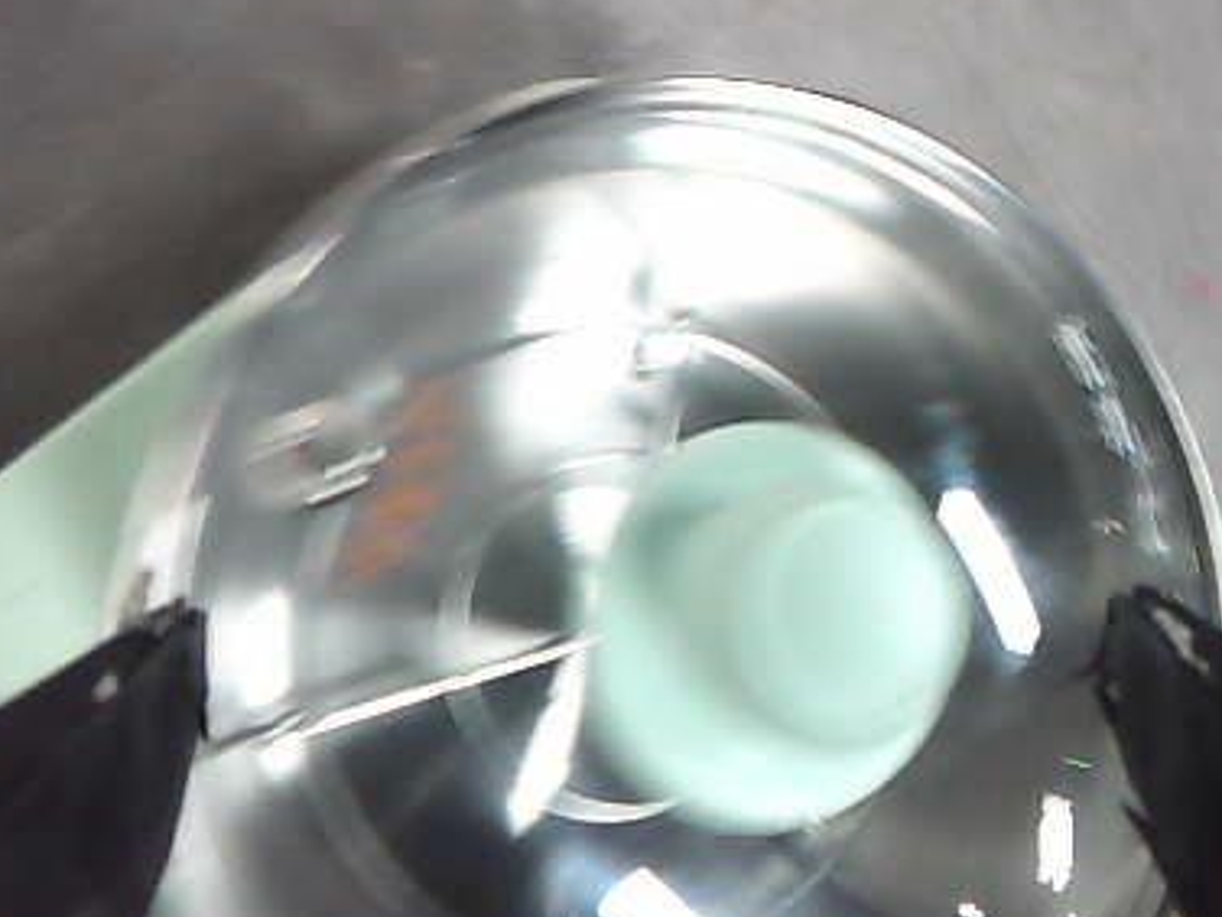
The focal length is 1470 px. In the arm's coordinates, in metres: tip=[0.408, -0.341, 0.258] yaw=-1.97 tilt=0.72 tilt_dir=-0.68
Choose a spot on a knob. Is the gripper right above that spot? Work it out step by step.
Knob: pixel (775, 622)
Going straight down, the gripper lands at: (437, 741)
Error right in the picture ≈ 0.021 m
Error up in the picture ≈ 0.005 m
Picture right, in the arm's axes = (cos(yaw), sin(yaw)) = (cos(-1.97), sin(-1.97)) = (-0.389, -0.921)
Picture up, in the arm's axes = (-sin(yaw), cos(yaw)) = (0.921, -0.389)
Move = error right × picture right + error up × picture up = 0.021 × (-0.389, -0.921) + 0.005 × (0.921, -0.389) = (-0.004, -0.021) m
New position = tip + move = (0.408, -0.341) + (-0.004, -0.021) = (0.404, -0.362) m
Distance to move = √((-0.004)² + (-0.021)²) = 0.021 m
Lined up (within 0.02 m)? 0.021 ≥ 0.02, so no
